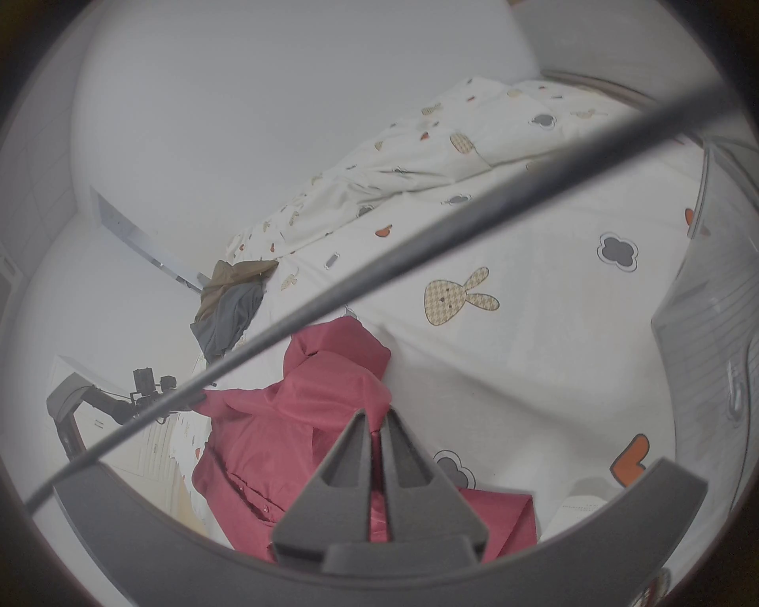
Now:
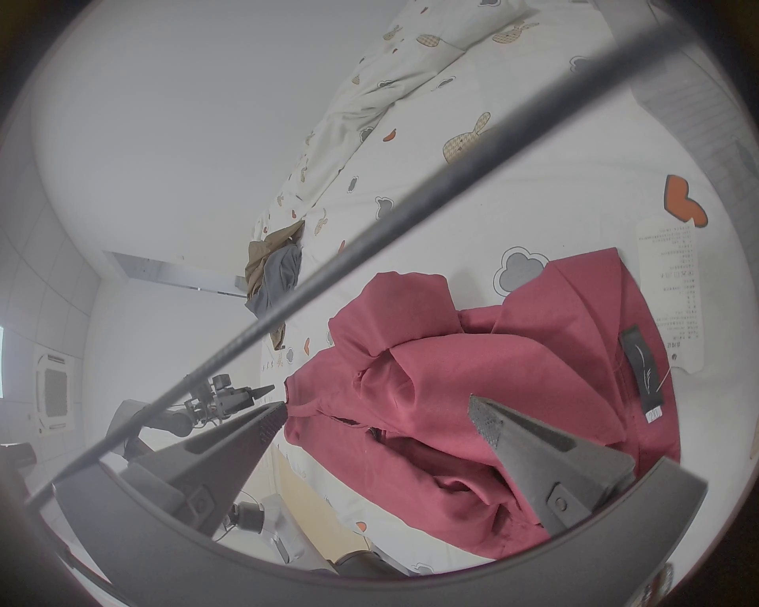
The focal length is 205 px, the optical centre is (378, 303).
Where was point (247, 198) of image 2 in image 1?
[238, 207]
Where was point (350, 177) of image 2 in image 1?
[332, 251]
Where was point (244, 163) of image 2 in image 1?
[248, 174]
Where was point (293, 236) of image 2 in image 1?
[263, 274]
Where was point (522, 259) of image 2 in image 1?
[452, 466]
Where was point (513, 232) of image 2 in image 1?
[455, 435]
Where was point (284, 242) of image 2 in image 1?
[250, 278]
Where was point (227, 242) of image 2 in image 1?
[203, 238]
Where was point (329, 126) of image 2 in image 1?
[333, 187]
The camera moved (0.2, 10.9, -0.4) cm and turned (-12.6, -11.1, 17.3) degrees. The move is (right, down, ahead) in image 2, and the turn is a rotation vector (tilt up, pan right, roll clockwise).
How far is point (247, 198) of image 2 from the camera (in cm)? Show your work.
Same point in image 1: (238, 207)
Lens distortion: too large to triangulate
Depth ≈ 113.0 cm
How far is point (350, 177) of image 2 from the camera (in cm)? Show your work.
Same point in image 1: (332, 251)
Lens distortion: too large to triangulate
Depth ≈ 45.6 cm
